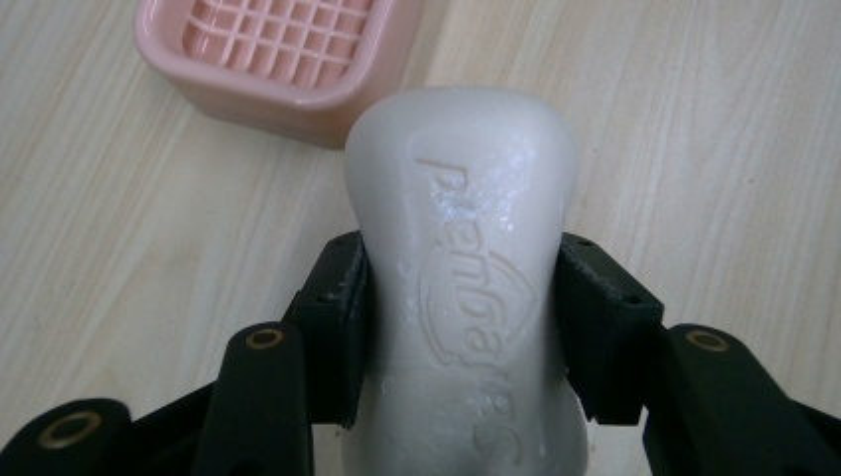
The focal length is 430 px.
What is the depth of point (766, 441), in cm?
4.8
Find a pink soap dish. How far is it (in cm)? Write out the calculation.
Position in the image: (282, 64)
Opposite edges: (163, 74), (401, 74)
Size in pixels = 401 − 163 = 238 px
True size ≈ 8.1 cm
Distance from the camera = focal length × true size ÷ size in pixels = 430 × 8.1 ÷ 238 = 14.6 cm
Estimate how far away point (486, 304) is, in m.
0.07
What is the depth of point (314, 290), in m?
0.07
